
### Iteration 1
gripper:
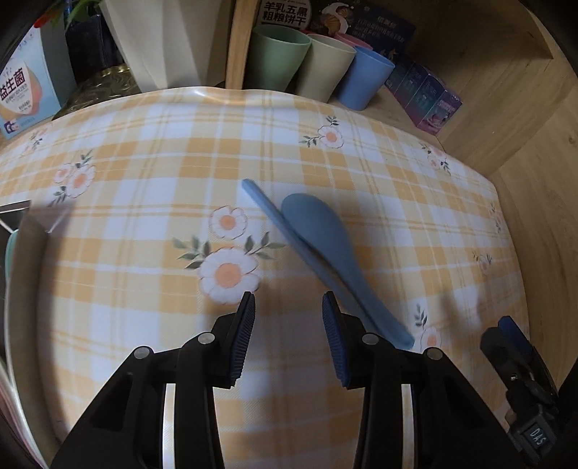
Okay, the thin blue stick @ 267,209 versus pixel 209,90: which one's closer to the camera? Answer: The thin blue stick @ 267,209.
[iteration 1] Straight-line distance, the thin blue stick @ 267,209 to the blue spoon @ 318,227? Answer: Approx. 4.0 centimeters.

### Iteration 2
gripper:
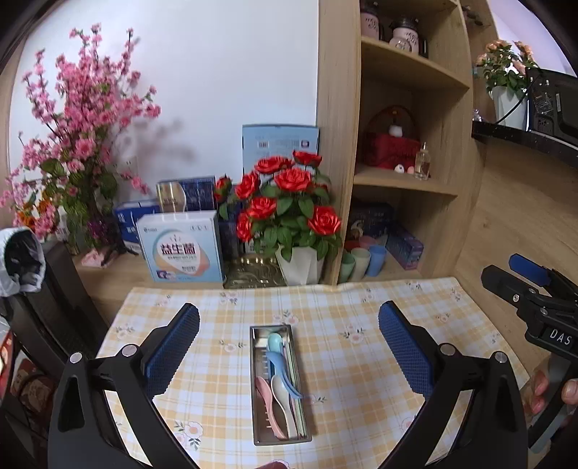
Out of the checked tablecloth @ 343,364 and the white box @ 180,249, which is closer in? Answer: The checked tablecloth.
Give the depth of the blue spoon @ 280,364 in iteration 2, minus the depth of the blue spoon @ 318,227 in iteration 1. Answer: 25.2 centimeters.
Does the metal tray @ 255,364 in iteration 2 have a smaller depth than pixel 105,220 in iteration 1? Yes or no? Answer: No.
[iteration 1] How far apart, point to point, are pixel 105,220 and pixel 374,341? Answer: Approx. 19.1 centimeters.
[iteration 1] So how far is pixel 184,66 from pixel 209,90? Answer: Approx. 4.9 centimeters.
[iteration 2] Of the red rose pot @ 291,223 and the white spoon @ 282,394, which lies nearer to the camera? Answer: The white spoon.
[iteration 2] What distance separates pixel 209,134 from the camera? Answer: Approx. 76.6 centimeters.
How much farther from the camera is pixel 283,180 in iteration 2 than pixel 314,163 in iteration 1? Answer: 26.0 centimeters.
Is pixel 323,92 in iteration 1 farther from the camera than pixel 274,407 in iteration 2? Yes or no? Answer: No.
